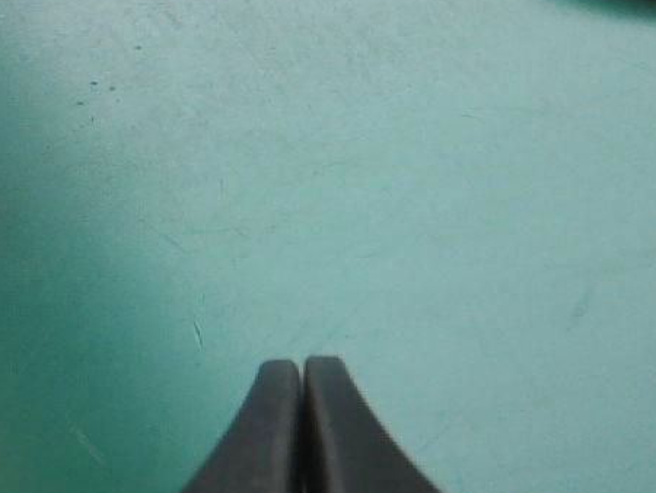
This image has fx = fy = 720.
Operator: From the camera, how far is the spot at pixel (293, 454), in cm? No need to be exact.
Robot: 9 cm
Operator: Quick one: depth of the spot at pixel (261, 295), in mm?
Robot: 286 mm
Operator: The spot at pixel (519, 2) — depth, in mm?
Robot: 359 mm
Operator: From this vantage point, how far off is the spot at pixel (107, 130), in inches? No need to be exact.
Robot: 13 in
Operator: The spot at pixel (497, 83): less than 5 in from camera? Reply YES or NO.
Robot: NO
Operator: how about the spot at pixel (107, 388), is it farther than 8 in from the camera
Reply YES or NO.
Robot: YES
